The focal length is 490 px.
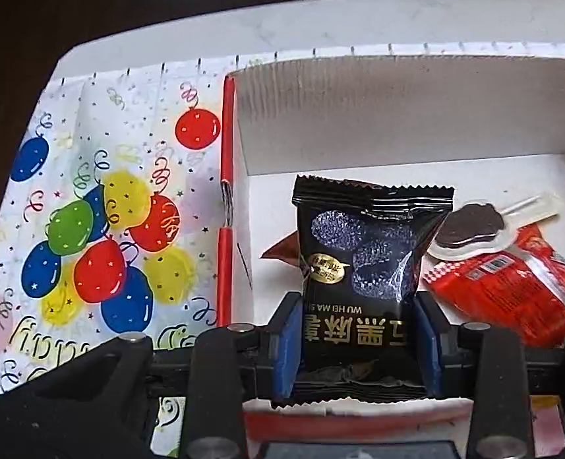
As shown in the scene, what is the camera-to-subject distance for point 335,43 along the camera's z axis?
1.551ft

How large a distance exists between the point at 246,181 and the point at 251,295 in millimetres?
93

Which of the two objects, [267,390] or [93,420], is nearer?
[93,420]

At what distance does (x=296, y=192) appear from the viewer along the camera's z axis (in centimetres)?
16.7

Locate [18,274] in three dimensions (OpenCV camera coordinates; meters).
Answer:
(-0.217, 0.040, 0.362)

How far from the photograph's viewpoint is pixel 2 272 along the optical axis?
364 mm

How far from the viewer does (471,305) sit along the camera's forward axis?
1.006ft

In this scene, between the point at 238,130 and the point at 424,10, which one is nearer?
the point at 238,130

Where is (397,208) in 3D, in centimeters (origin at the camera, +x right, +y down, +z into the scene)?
(3.6, -0.6, 15.3)

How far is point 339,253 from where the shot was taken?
0.493 ft

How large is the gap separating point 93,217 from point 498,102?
329 mm

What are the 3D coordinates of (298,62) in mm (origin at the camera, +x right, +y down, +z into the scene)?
(9, -107, 305)

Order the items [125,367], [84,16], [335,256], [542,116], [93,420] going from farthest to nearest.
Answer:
[84,16], [542,116], [335,256], [125,367], [93,420]

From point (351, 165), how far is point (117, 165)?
19.6 cm

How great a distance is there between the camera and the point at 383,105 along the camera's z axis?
33.5 cm

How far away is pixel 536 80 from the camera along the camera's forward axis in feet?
1.025

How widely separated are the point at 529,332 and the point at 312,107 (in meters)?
0.208

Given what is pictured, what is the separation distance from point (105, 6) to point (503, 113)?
1.927 metres

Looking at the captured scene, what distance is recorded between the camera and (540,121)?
34.7 centimetres

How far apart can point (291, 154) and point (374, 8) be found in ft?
0.810

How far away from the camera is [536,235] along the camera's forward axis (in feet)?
1.092

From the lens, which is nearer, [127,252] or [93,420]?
[93,420]

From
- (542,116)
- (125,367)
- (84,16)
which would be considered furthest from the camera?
(84,16)
